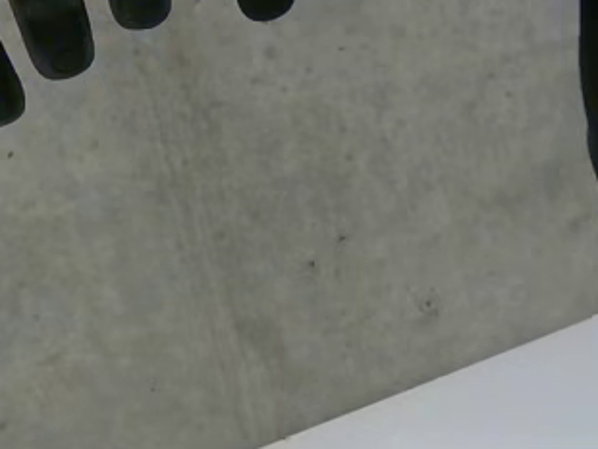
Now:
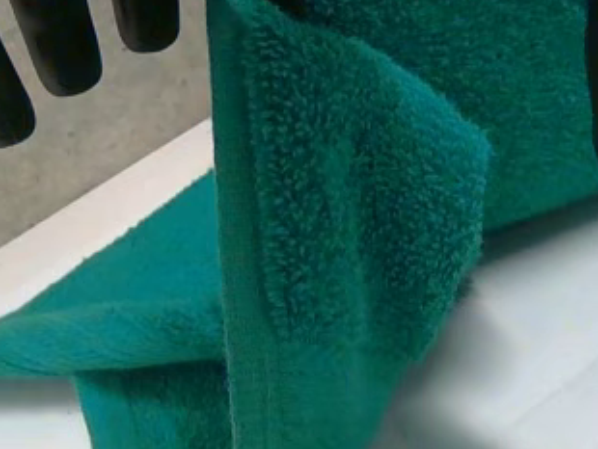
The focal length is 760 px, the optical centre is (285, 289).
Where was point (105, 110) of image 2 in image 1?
[119, 441]
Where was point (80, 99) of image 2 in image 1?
[98, 427]
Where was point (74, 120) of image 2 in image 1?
[87, 445]
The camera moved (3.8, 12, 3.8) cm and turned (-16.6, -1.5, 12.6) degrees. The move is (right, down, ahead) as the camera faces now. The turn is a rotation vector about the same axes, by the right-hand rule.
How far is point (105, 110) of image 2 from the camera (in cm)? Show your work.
Same point in image 1: (119, 441)
Lens distortion: small
Without the rotation = (119, 441) rotated by (16.6, 1.5, -12.6) degrees = (155, 250)
Parallax in y = 250 - 110 = 140 px
Pixels from centre = 250 - 289 = -39 px
Depth = (focal length * move down - pixels from centre * move ahead) / parallax = (760 * 12 - (-39) * 3.8) / 140 = (9120 - (-148.2)) / 140 = 9268.2 / 140 = 66.2 cm
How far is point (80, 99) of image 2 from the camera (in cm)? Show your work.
Same point in image 1: (98, 427)
Lens distortion: small
Without the rotation = (98, 427) rotated by (16.6, 1.5, -12.6) degrees = (132, 241)
Parallax in y = 241 - 99 = 142 px
Pixels from centre = 241 - 289 = -48 px
Depth = (focal length * move down - pixels from centre * move ahead) / parallax = (760 * 12 - (-48) * 3.8) / 142 = (9120 - (-182.4)) / 142 = 9302.4 / 142 = 65.5 cm
